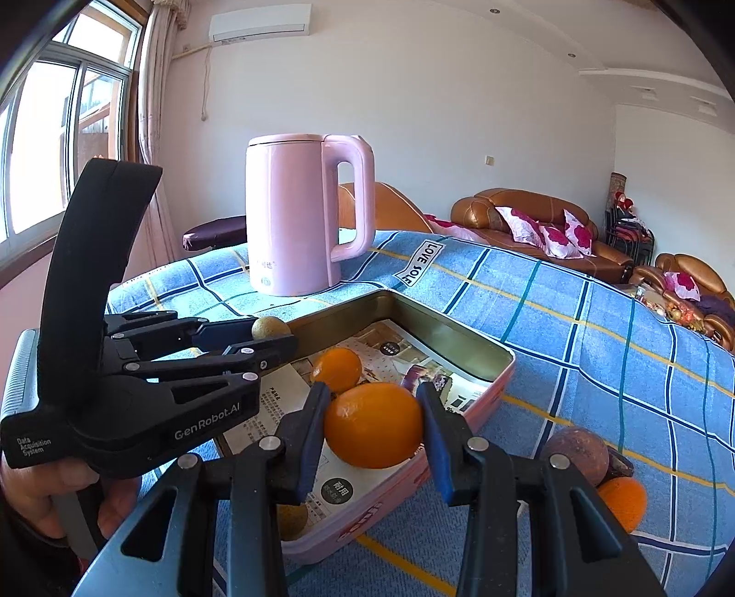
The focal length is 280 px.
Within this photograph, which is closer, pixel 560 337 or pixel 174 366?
pixel 174 366

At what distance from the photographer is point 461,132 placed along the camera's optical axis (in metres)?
2.024

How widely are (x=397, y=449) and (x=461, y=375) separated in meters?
0.153

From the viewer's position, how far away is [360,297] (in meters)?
0.260

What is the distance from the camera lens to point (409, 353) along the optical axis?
25.9 cm

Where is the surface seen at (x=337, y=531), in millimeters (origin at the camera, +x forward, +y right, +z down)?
(94, -14, 91)

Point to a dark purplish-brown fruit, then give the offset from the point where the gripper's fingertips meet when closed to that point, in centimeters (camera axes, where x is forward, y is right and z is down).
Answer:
[574,452], offset (-1.3, 11.6, 4.2)

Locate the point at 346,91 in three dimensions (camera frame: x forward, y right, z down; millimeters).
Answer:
(1674, -189, -1746)

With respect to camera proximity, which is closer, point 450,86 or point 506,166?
point 450,86

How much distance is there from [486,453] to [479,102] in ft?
9.440

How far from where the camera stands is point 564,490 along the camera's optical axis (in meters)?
0.050

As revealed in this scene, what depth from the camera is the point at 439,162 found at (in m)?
2.133

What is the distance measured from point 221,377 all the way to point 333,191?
11.76 inches

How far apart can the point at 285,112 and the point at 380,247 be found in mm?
1985

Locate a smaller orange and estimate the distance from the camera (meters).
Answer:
(337, 368), 0.204 meters

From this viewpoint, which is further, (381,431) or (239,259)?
(239,259)

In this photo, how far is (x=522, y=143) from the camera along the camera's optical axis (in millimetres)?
2161

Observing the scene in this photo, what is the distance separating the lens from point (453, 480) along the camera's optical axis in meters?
0.064

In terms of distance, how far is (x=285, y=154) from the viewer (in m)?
0.286
